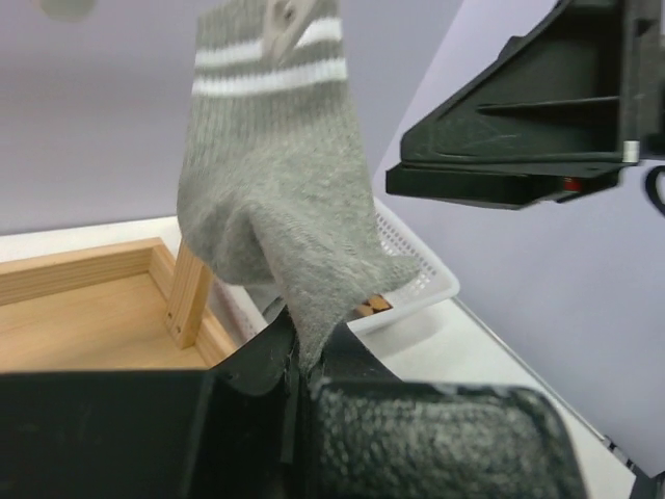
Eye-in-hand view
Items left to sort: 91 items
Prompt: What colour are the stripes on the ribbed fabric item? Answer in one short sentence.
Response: The stripes are white.

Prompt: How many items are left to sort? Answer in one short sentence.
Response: There are 91 items left to sort.

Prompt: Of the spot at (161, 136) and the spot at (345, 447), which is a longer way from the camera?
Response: The spot at (161, 136), by depth.

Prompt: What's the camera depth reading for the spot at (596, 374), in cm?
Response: The spot at (596, 374) sits about 68.1 centimetres away.

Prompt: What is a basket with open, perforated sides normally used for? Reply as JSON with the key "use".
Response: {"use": "storing and carrying small items"}

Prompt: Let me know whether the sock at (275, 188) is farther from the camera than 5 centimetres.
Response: yes

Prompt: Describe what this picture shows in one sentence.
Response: A gripper holds a grey sock with white stripes above a white surface, with a wooden tray and a white basket behind it.

